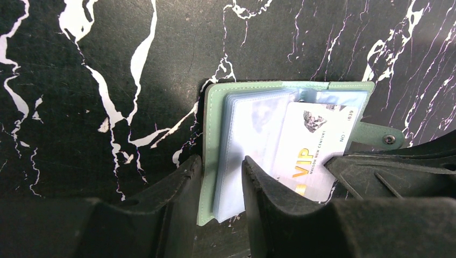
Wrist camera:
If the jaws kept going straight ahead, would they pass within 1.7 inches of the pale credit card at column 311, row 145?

No.

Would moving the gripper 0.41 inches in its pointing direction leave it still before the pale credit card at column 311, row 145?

Yes.

